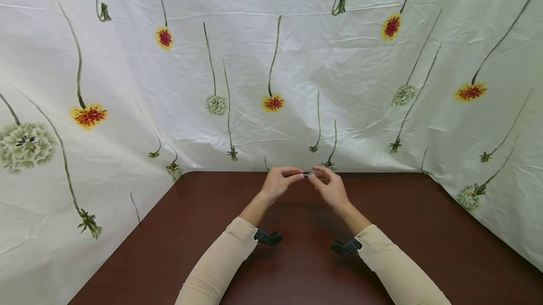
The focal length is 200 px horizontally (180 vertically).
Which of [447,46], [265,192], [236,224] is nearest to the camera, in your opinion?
[236,224]

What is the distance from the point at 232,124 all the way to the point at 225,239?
43.0 centimetres

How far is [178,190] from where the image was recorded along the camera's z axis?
0.795 metres

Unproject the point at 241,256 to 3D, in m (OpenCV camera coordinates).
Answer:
(-0.084, 0.243, 0.431)

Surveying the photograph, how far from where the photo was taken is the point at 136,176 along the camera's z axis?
1.828 feet

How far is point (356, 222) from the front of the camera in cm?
47.3

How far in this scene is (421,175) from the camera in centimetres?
85.4

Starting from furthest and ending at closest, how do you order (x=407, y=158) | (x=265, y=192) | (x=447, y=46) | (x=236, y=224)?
(x=407, y=158), (x=447, y=46), (x=265, y=192), (x=236, y=224)

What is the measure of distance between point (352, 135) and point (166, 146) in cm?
64.1

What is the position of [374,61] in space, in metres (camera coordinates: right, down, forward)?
(0.257, -0.283, 0.570)

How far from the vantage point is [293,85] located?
0.606m

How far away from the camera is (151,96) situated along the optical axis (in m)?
0.667

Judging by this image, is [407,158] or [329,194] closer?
[329,194]

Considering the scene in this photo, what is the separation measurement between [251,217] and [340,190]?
9.08 inches

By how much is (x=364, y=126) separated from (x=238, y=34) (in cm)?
50.2

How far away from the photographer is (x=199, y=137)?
0.756 metres

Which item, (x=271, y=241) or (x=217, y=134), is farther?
(x=217, y=134)

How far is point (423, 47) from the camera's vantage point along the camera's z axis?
1.936 ft

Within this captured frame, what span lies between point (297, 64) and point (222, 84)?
23.8 centimetres

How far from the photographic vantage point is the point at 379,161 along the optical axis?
790mm

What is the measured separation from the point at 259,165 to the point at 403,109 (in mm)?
564

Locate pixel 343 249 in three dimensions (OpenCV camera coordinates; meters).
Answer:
(0.135, 0.238, 0.452)
